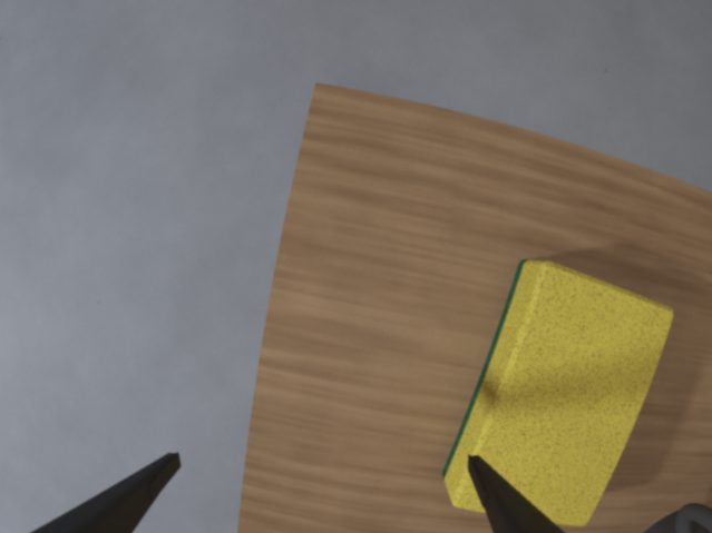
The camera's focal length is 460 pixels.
What's the z-distance of the sponge from the camera in meters? A rough figure will do. Leave out the unit.
Answer:
0.18
How far off is the surface at (55, 140) from the hand's fingertips in meters? A rough figure will do. Leave out the unit.
Answer:
0.21
Relative move from jaws to the surface at (87, 262) in meters? A rough figure will do. Leave out the unit. Use signs: + is right and down and forward.
Answer:
(-0.13, -0.06, +0.07)
Please report the left/right offset of the sponge from the gripper. Report lengths in meters. A rough figure will do. Leave out the unit. Count right as positive.
Answer:
+0.10
